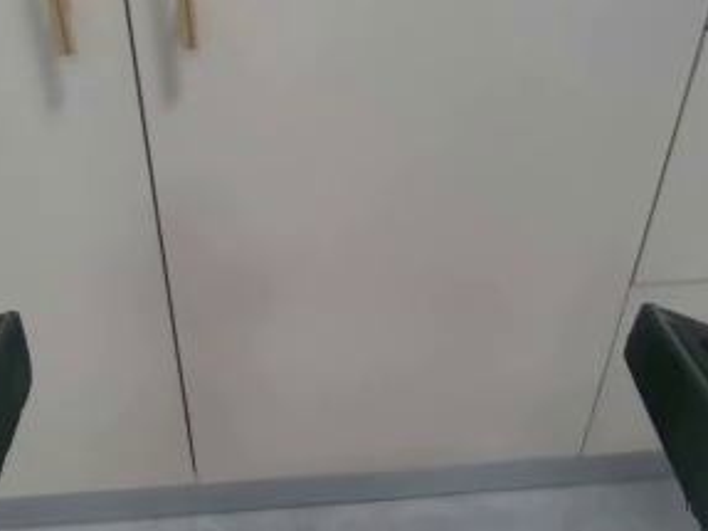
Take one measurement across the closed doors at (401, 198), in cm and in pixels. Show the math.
Real size ≈ 40.5 cm
Opposite edges: (161, 198), (652, 198)
Apparent size = 652 - 161 = 491 px
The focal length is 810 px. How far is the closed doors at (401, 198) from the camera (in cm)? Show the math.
Distance from the camera = focal length × real size / apparent size = 810 × 40.5 / 491 = 66.8 cm
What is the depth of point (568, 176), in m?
0.645
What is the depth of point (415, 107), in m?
0.594
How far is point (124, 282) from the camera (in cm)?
67.5
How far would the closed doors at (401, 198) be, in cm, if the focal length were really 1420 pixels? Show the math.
Distance from the camera = focal length × real size / apparent size = 1420 × 40.5 / 491 = 117.1 cm
